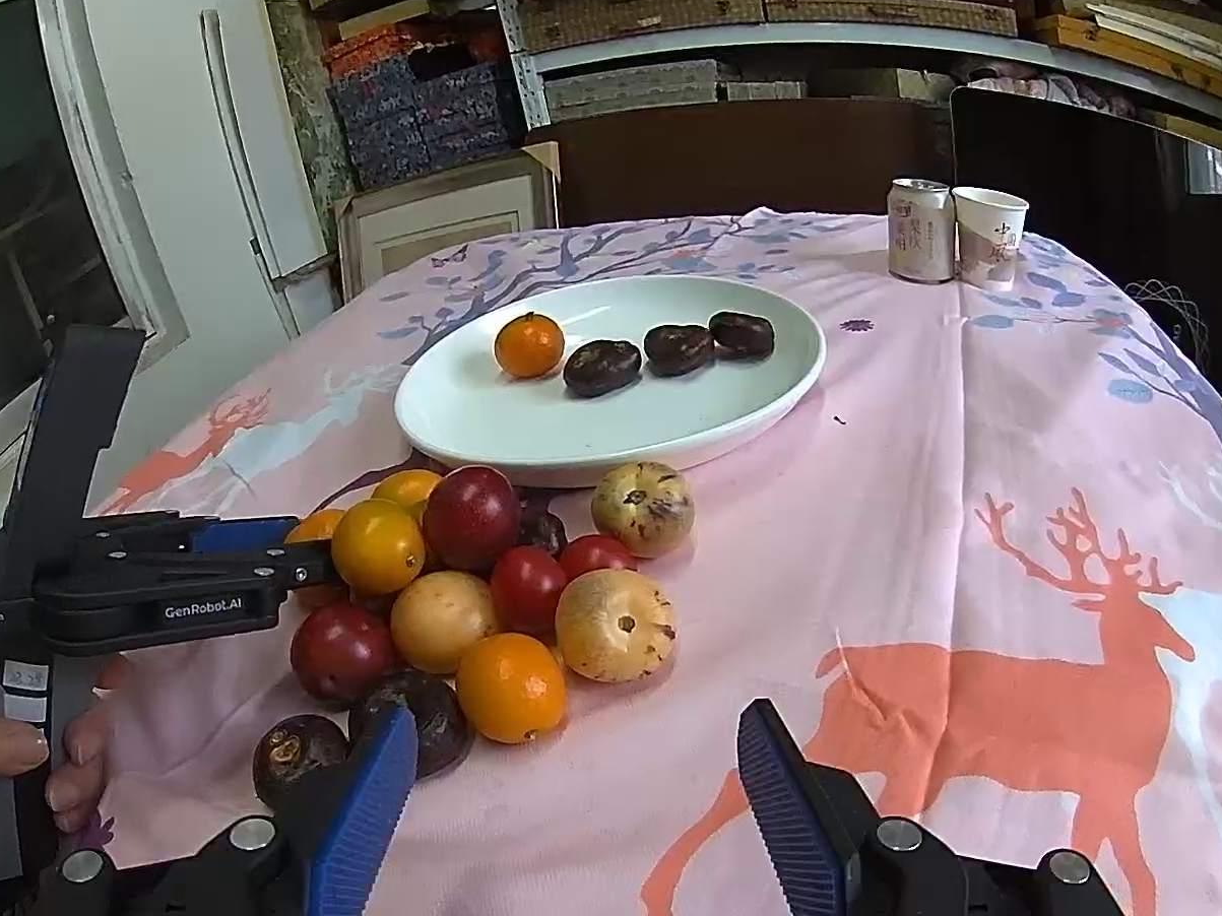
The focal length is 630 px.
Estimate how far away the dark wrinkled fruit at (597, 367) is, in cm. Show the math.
Actual span: about 4.7 cm
Edge pixels: (565, 378), (640, 353)
Span in the image = sqrt((640 - 565)^2 + (378 - 353)^2) = 79 px
Depth = focal length * actual span / span in the image = 630 * 4.7 / 79 = 37.5 cm
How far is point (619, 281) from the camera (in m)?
0.45
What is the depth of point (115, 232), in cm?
100.3
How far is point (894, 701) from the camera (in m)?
0.18
